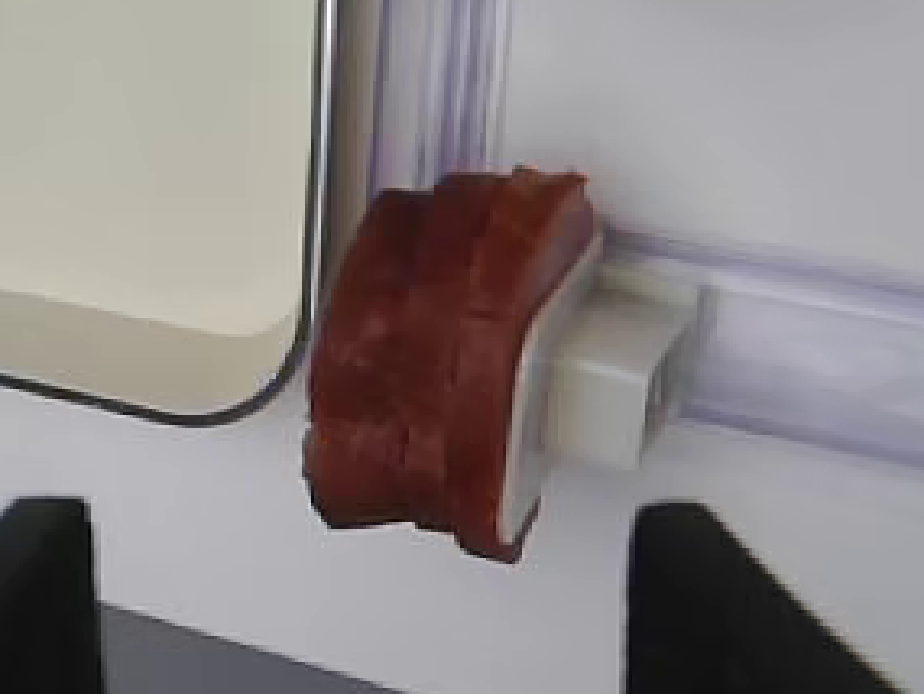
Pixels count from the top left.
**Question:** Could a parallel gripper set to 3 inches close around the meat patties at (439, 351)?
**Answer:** yes

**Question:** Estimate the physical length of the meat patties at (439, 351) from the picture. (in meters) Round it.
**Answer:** Somewhere around 0.06 meters.

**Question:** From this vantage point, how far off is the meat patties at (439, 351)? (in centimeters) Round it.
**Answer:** I'd say 25 centimeters.

